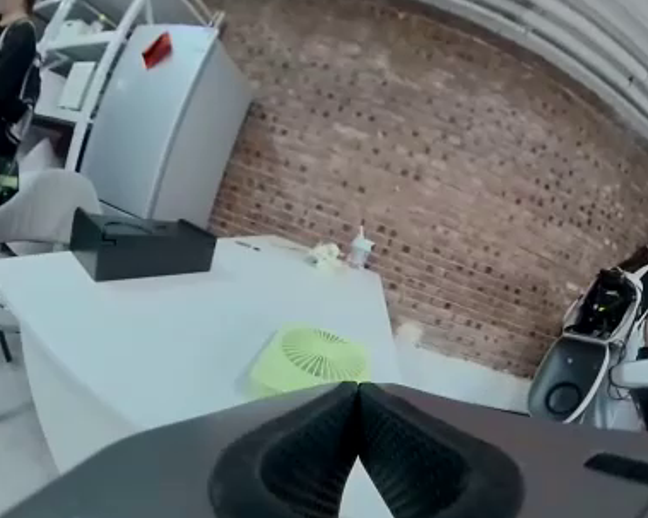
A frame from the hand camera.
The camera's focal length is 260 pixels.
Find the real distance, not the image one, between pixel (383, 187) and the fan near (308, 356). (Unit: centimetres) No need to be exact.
126 centimetres
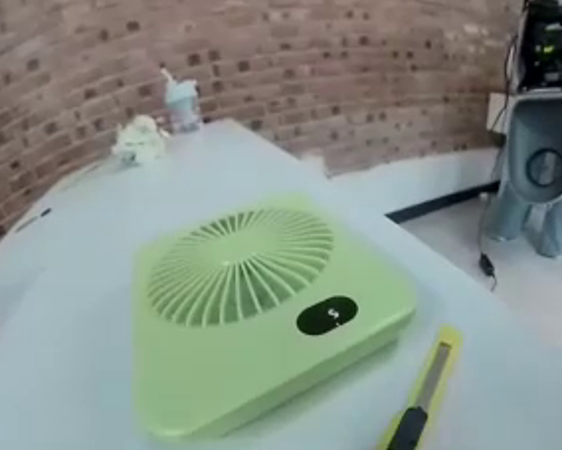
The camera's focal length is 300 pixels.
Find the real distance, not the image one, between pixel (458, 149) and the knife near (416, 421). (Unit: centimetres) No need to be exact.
198 centimetres
